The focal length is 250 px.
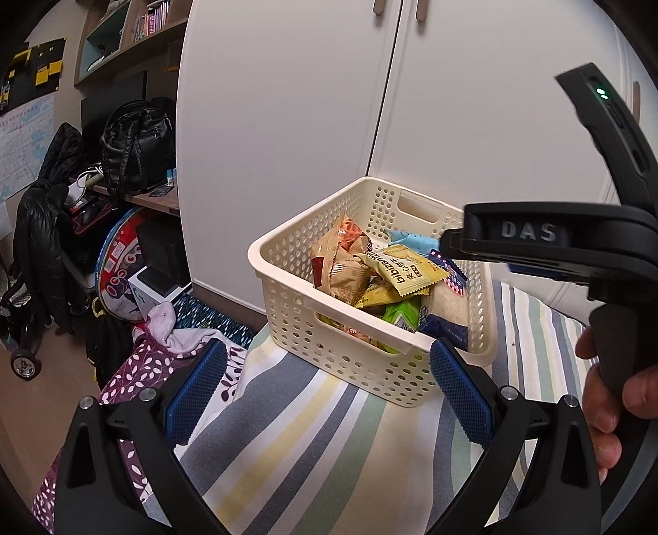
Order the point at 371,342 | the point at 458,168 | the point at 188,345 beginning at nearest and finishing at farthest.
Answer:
the point at 371,342
the point at 458,168
the point at 188,345

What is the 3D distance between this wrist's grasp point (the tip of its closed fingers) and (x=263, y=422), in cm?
8.1

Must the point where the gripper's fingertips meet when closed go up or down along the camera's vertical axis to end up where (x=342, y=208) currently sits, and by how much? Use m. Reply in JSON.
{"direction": "up", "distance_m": 0.112}

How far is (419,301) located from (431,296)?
14 mm

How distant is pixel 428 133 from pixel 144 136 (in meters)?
0.808

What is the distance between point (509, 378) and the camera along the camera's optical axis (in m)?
0.229

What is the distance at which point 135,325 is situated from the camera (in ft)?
2.580

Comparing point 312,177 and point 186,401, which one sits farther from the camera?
point 312,177

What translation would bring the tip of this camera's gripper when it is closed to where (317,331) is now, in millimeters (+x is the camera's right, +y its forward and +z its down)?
(-7, 58, 12)

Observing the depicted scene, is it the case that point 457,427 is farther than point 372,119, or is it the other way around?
point 372,119

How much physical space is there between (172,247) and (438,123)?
27.53 inches

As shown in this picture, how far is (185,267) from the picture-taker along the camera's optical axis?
680 millimetres

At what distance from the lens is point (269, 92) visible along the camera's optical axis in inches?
13.50

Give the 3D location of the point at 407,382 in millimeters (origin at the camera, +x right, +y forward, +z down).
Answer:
(61, 171, 85)

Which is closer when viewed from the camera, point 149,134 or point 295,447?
point 295,447

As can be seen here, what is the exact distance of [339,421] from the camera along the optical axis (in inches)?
6.60

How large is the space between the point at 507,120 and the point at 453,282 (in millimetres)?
272

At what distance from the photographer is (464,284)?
22.5 centimetres

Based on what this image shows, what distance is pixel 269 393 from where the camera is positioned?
17.3 centimetres

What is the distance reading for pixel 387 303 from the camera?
0.208m

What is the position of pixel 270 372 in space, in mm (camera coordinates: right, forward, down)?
(-46, 195, 85)

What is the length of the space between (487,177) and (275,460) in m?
0.421

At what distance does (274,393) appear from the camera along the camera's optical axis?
17.5cm

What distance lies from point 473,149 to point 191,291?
80.9 centimetres

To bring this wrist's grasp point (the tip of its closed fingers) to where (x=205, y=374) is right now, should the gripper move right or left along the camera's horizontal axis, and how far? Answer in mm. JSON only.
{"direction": "left", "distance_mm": 46}

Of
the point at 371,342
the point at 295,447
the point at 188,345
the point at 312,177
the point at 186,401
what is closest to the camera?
the point at 186,401

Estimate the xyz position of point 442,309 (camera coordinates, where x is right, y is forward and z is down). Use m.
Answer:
(0.092, 0.184, 0.031)
